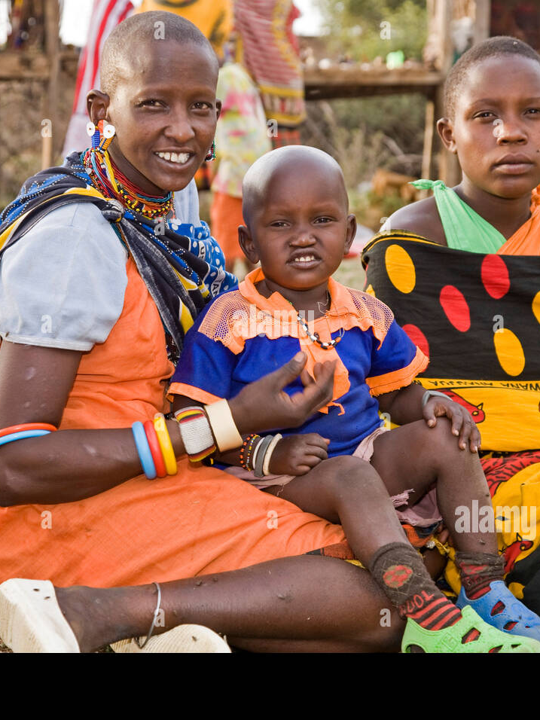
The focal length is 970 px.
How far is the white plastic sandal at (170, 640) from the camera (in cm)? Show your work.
Opposite edges: (110, 645), (228, 645)
Real span ~ 23.8 cm
Span in the image = 228 - 110 = 118 px
Distance from the camera = focal length * real span / span in the image = 970 * 23.8 / 118 = 195.6 cm
